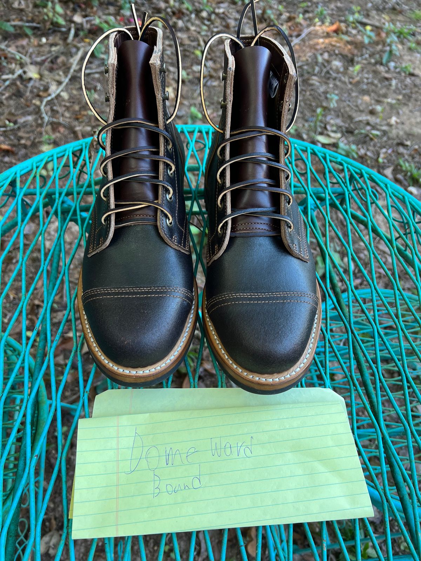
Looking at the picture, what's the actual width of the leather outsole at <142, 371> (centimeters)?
10.9 centimeters
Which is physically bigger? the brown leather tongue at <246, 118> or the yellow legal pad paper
the yellow legal pad paper
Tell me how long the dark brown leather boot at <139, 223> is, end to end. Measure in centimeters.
31.9 centimeters
